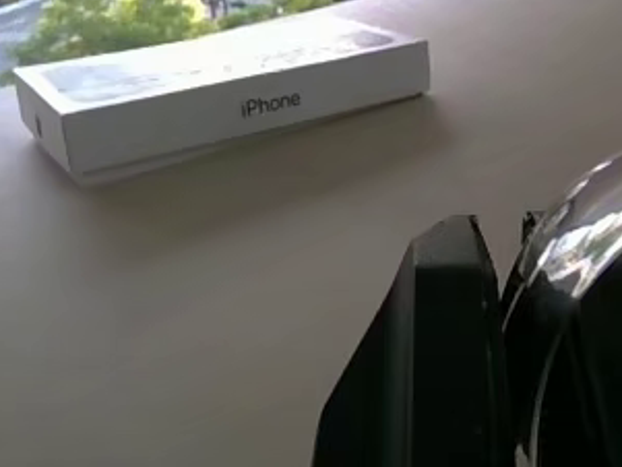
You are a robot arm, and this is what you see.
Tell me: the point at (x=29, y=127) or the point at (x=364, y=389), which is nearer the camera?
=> the point at (x=364, y=389)
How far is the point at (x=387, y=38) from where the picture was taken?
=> approximately 0.397 m
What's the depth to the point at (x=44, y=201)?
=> approximately 0.323 m
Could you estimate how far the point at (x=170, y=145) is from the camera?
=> approximately 0.350 m
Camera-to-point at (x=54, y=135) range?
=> approximately 0.354 m
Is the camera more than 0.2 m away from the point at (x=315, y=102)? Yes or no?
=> yes
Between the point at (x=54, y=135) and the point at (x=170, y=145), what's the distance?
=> approximately 0.048 m
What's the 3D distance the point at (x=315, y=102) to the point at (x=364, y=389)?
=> approximately 0.312 m
